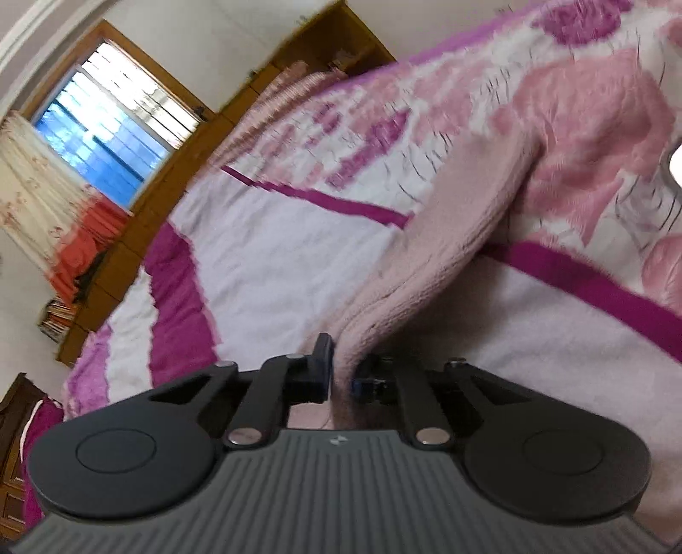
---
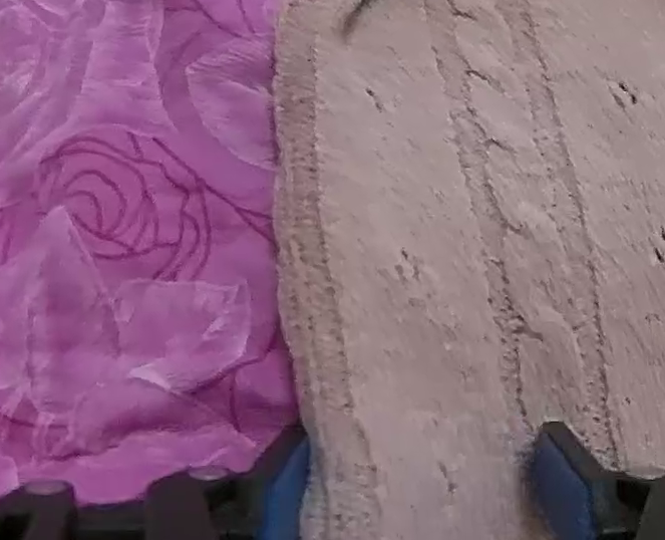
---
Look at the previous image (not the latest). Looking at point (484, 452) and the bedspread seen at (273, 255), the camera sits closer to point (484, 452).
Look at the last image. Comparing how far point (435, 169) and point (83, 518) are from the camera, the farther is point (435, 169).
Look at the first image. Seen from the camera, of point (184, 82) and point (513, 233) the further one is point (184, 82).
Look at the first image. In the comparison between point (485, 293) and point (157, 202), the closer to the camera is point (485, 293).
